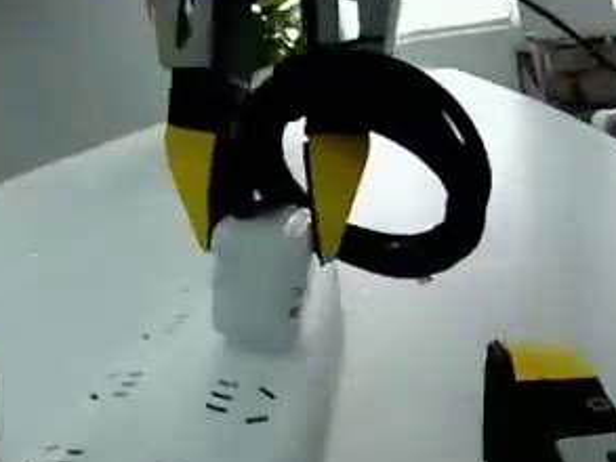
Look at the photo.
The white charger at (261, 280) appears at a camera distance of 6.6 inches.
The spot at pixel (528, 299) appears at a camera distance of 8.7 inches.
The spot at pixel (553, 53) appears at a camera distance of 68.1 inches.
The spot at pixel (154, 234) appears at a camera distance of 16.5 inches.
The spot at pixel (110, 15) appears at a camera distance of 87.1 inches.
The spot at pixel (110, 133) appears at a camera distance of 97.7 inches.
